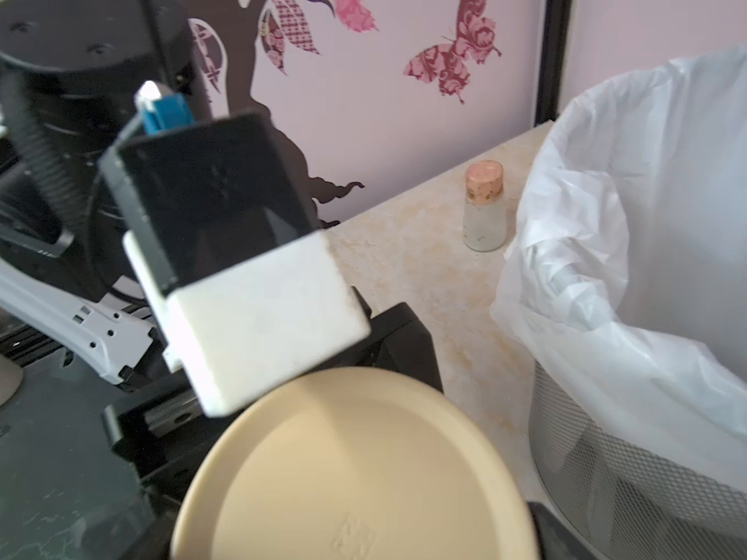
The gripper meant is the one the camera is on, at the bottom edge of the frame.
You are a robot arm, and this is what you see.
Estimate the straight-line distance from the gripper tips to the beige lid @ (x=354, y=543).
2.3 centimeters.
